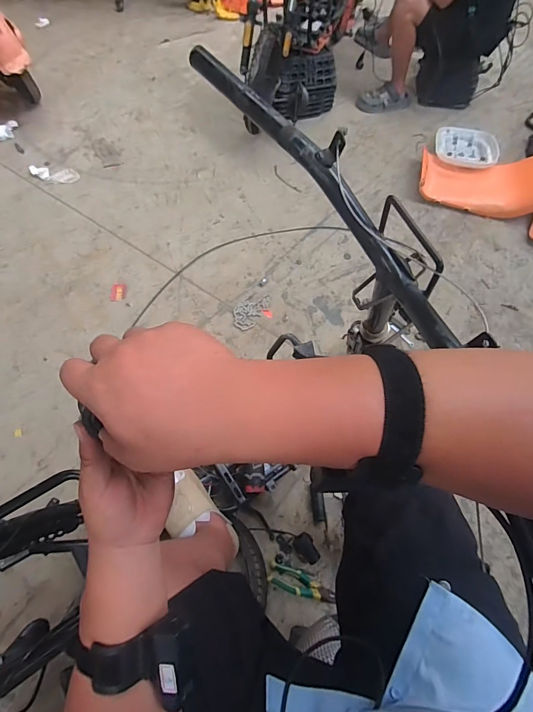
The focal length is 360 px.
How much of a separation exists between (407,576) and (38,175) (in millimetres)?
1868

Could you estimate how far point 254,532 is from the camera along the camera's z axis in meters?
0.954

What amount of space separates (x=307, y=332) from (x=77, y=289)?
2.709 ft

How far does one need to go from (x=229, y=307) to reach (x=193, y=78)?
55.97 inches

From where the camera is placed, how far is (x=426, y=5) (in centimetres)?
147.6

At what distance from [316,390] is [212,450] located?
0.221 feet

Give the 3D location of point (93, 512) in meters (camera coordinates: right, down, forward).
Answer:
(-0.143, 0.129, 0.299)

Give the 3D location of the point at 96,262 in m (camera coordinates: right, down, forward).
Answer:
(-0.628, -0.345, 1.330)

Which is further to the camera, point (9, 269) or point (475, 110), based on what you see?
point (475, 110)

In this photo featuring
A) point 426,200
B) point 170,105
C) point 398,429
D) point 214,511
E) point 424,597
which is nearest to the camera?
point 398,429

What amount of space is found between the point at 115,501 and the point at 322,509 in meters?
0.787

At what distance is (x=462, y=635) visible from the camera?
43.0 centimetres

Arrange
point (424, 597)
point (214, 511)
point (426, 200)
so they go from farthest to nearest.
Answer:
point (426, 200)
point (214, 511)
point (424, 597)

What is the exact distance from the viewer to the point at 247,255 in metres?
1.390

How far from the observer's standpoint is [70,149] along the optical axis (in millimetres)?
1604

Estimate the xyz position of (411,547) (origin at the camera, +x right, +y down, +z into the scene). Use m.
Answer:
(0.191, 0.253, 0.478)

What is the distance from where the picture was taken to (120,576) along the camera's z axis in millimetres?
320

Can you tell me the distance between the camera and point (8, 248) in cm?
135.5

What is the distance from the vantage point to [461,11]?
4.864 feet

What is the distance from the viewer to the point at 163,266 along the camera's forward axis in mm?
1337

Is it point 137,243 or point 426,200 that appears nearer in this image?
point 137,243

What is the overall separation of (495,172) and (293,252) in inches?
35.21
